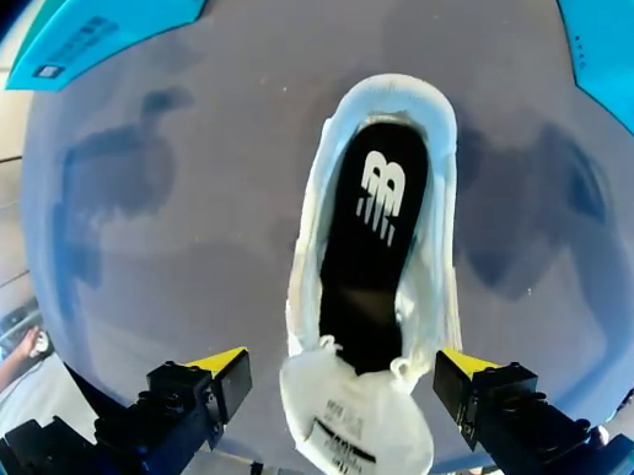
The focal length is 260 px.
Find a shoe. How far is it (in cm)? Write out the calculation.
Position in the image: (301, 270)
Edge pixels: (291, 277), (456, 292)
Apparent size = sqrt((456 - 291)**2 + (292 - 277)**2) = 166 px
True size ~ 8.4 cm
Distance = focal length * true size / apparent size = 260 * 8.4 / 166 = 13.2 cm
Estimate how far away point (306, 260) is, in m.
0.124
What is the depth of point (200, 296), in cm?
23.7
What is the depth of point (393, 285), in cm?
17.4
